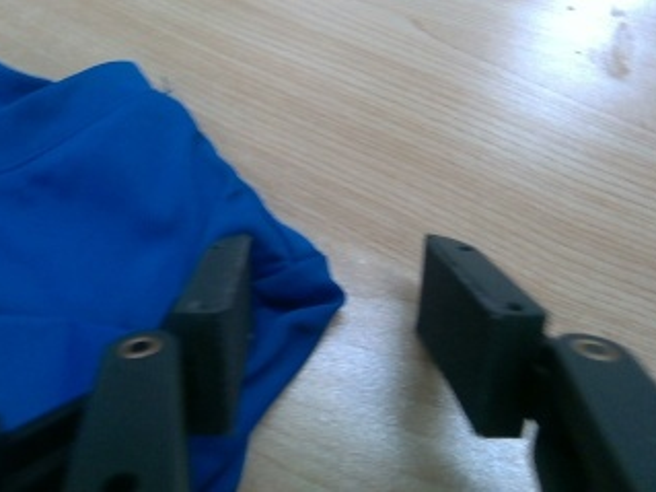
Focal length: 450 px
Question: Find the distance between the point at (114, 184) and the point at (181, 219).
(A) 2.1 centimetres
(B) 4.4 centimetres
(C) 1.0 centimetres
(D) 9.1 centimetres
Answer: (A)

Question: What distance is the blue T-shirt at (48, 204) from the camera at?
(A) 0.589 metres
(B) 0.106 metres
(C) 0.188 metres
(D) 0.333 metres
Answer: (B)

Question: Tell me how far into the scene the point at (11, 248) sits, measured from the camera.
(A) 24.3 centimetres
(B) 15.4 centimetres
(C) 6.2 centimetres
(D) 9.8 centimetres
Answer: (D)

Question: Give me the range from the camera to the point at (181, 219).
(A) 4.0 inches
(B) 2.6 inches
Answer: (A)

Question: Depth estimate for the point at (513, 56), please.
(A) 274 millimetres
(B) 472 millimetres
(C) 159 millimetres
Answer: (C)

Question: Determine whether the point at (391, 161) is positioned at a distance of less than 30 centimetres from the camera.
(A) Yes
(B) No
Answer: (A)

